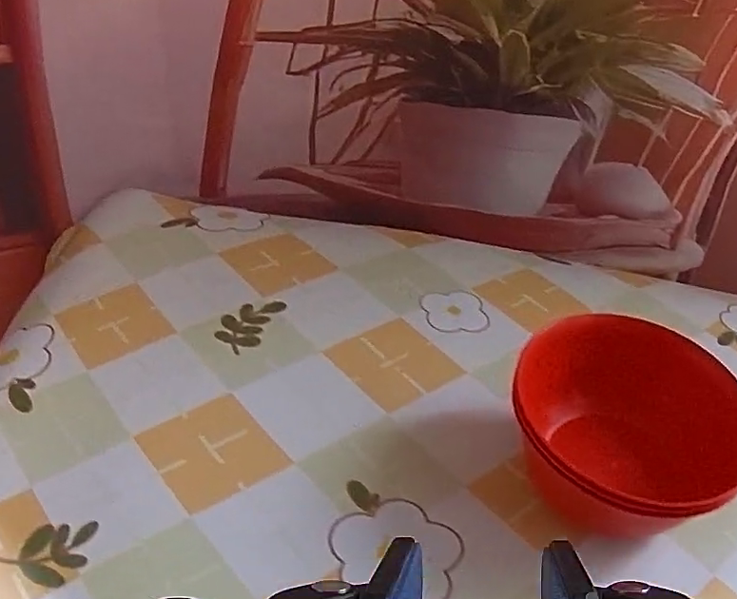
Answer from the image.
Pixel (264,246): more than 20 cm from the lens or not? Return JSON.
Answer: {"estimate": true}
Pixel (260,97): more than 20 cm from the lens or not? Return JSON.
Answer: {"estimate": true}
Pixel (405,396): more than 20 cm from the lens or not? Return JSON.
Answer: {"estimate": true}
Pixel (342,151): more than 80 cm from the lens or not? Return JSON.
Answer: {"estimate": false}
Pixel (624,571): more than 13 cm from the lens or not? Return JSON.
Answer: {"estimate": true}
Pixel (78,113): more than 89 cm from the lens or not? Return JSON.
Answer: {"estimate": false}
